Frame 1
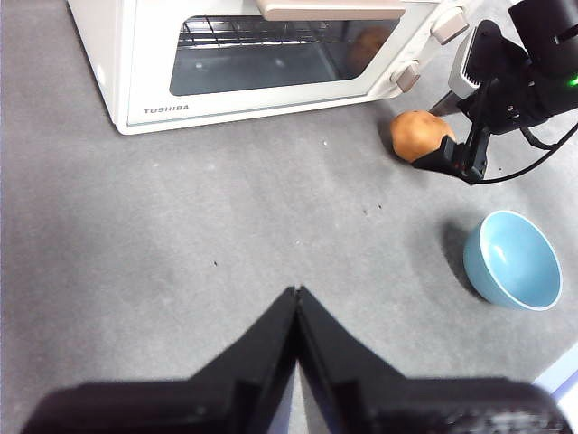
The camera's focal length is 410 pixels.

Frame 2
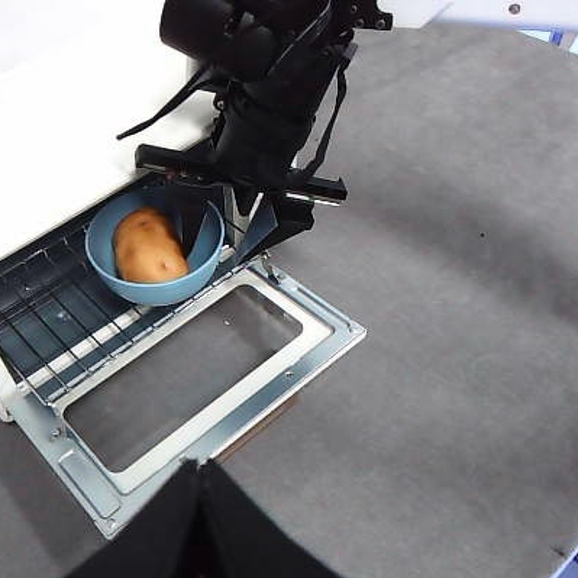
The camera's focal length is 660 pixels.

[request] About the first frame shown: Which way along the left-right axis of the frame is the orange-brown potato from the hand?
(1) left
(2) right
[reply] (2)
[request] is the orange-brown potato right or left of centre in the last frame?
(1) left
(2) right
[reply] (1)
